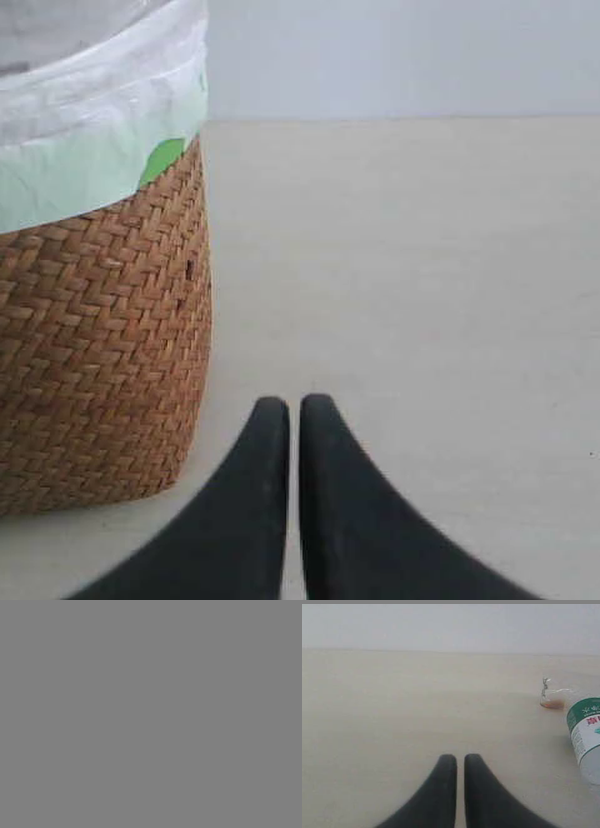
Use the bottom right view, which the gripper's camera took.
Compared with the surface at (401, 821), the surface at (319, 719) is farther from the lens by 40.4 cm.
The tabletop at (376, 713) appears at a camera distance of 48.8 cm.
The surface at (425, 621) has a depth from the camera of 64.5 cm.
